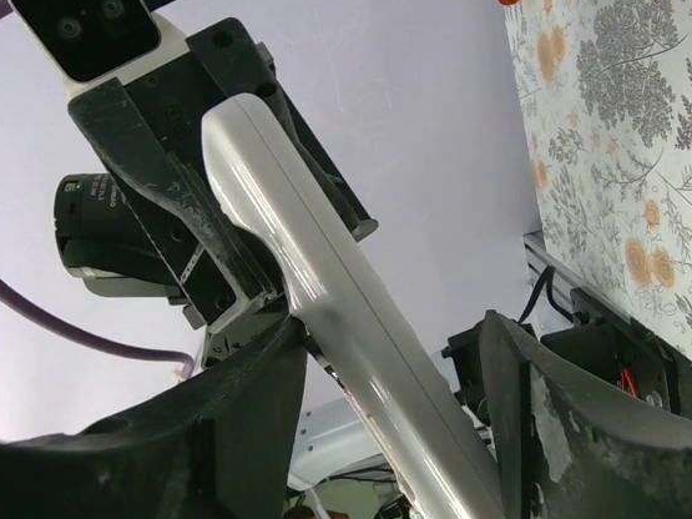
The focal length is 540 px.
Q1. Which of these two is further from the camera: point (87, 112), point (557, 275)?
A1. Point (557, 275) is deeper.

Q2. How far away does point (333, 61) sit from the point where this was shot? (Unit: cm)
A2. 71.2 cm, roughly.

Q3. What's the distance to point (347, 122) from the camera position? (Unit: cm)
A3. Roughly 73.1 cm.

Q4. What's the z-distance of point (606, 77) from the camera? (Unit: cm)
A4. Around 37.4 cm.

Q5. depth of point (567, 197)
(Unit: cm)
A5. Depth: 52.6 cm.

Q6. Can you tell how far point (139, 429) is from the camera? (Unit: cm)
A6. The camera is 7.3 cm from point (139, 429).

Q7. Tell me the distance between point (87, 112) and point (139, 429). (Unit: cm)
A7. Close to 16.1 cm.

